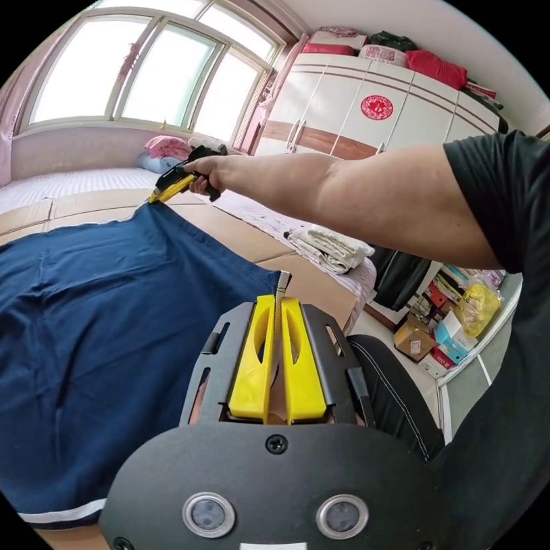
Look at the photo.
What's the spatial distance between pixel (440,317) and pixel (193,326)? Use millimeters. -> 3520 mm
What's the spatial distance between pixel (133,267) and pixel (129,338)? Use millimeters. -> 231 mm
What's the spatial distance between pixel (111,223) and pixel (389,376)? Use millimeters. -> 1173 mm
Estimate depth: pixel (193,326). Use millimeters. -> 376 mm
